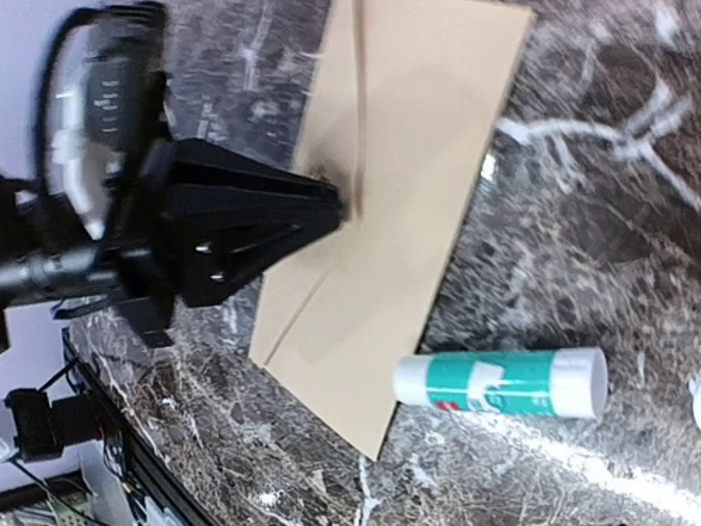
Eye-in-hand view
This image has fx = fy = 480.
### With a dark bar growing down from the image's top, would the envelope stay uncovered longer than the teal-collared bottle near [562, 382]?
no

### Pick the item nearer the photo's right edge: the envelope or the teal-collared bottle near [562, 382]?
the teal-collared bottle

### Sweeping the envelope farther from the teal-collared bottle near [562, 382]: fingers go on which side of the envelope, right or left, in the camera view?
right

